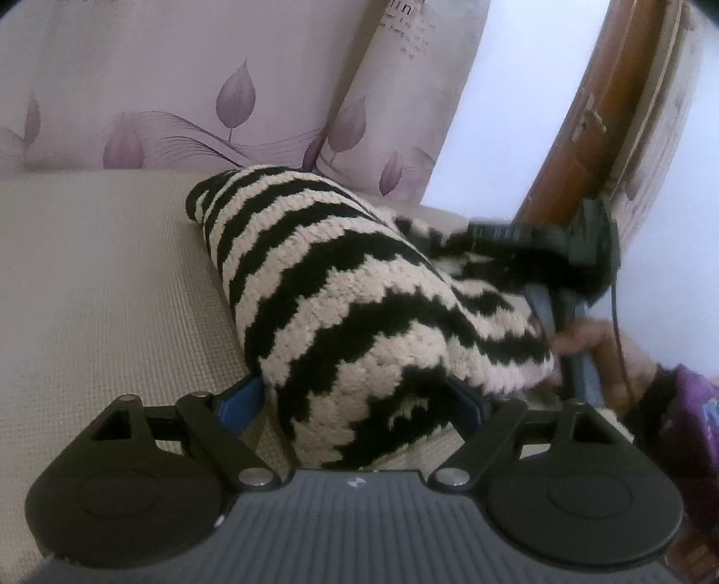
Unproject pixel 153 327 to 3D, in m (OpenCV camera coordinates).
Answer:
(-0.121, 0.018, 0.175)

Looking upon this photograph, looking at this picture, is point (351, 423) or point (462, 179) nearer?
point (351, 423)

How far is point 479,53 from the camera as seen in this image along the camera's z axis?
1.470ft

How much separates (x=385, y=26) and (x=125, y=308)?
1.392ft

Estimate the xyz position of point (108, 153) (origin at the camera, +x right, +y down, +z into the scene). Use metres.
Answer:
(-0.299, -0.177, 0.298)

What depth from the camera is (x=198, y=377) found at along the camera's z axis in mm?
164

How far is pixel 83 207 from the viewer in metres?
0.23

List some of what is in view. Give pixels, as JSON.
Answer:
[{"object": "black-and-cream zigzag knit garment", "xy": [359, 305]}, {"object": "purple sleeve", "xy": [692, 422]}]

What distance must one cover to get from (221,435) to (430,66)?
541mm

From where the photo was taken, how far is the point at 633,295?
3.726 ft

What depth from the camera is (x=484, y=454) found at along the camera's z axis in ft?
0.22

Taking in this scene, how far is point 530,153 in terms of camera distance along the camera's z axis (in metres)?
0.71

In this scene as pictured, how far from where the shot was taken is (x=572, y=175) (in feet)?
2.91

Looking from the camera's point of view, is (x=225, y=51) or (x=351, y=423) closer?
(x=351, y=423)

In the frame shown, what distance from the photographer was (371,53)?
0.35 metres

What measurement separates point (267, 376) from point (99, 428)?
2.70 inches

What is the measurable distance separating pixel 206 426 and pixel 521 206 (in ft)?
3.25

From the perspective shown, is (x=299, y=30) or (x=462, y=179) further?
(x=462, y=179)
